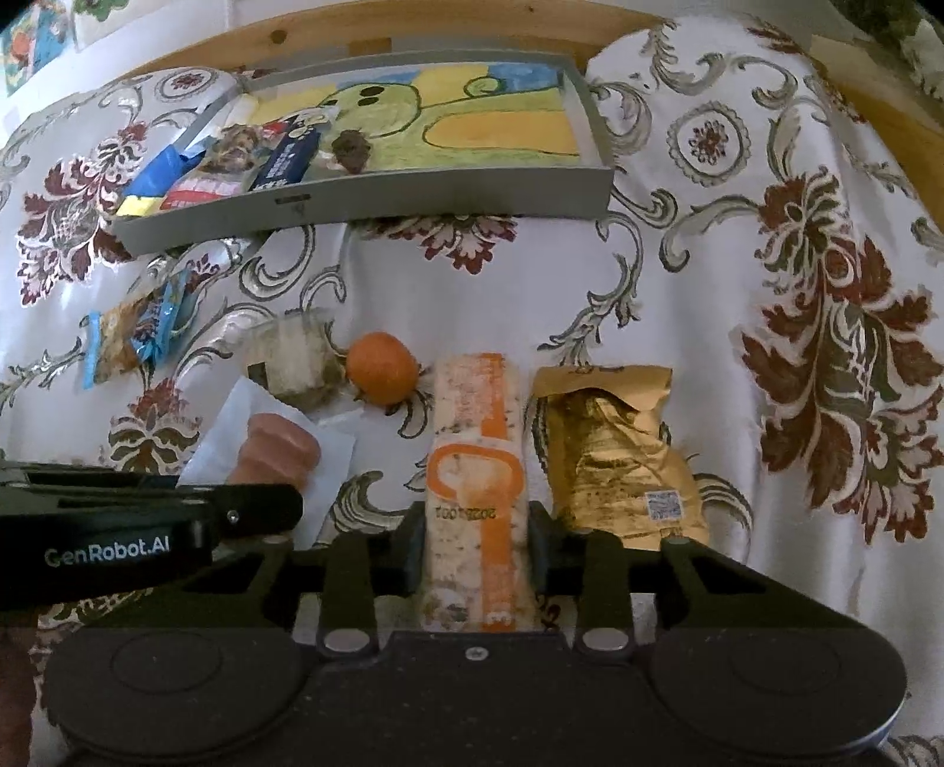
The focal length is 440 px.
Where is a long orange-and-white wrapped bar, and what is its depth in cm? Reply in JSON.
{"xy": [476, 472], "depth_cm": 13.7}
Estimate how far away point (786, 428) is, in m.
0.15
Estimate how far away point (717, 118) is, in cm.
22.6
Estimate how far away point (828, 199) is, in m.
0.14
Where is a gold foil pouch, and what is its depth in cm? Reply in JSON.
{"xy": [613, 454], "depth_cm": 16.7}
